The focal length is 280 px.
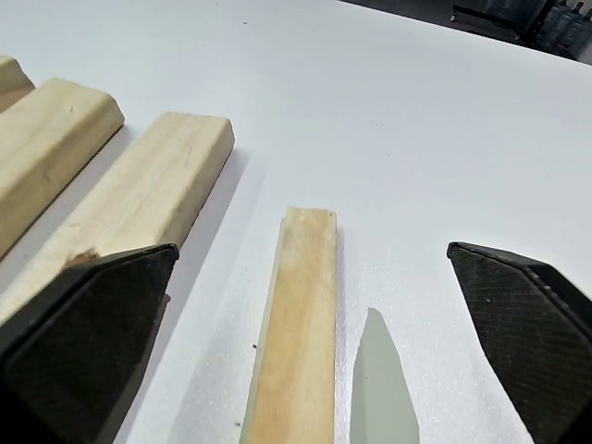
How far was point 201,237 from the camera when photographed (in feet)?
0.465

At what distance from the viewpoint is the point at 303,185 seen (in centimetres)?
17.4

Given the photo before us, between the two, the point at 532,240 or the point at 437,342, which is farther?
the point at 532,240

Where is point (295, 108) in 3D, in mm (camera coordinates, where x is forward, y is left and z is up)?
(226, 8, 102)

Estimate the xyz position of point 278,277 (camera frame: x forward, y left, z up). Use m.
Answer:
(0.119, 0.011, -0.018)

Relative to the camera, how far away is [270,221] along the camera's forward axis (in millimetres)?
154

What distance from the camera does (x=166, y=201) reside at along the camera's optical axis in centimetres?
12.9

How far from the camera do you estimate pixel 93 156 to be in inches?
6.47

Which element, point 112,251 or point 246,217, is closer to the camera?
point 112,251

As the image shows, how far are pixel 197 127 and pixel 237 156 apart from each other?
0.094ft

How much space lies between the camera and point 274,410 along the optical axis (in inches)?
3.54

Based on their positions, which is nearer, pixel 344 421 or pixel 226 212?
pixel 344 421

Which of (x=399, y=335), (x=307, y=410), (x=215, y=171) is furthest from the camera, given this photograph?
(x=215, y=171)

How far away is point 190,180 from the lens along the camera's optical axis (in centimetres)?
13.9

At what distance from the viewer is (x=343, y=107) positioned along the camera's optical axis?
0.773ft

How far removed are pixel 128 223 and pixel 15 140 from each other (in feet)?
0.266

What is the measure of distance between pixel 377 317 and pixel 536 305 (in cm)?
7.2

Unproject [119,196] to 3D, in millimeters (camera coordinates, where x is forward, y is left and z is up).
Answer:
(128, 85, 18)

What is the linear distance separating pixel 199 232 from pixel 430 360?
123mm

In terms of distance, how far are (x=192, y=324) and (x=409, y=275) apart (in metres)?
0.106

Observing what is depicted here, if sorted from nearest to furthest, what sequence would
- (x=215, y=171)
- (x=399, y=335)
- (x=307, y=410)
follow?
(x=307, y=410)
(x=399, y=335)
(x=215, y=171)

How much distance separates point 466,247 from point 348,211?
0.081 m

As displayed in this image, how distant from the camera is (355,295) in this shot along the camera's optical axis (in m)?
0.134
